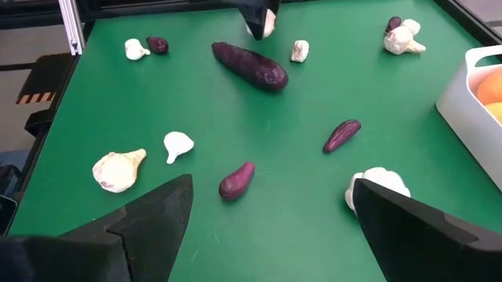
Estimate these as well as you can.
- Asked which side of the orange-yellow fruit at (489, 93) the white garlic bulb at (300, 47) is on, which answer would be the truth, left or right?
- Left
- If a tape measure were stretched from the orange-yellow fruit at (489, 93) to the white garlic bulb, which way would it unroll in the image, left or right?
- Left
